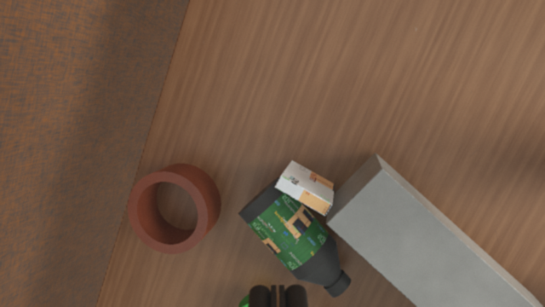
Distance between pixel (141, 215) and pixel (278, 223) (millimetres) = 173 millimeters
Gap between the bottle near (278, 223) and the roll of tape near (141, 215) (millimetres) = 32 millimeters
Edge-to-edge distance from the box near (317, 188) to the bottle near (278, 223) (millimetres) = 6 millimeters
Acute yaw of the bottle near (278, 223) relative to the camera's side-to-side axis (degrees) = 47 degrees
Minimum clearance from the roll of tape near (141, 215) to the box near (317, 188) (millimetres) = 91 millimeters
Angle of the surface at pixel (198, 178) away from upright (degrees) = 0 degrees
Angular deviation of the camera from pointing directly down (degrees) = 15 degrees
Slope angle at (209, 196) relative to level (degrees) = 90 degrees
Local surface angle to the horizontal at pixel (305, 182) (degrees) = 90 degrees
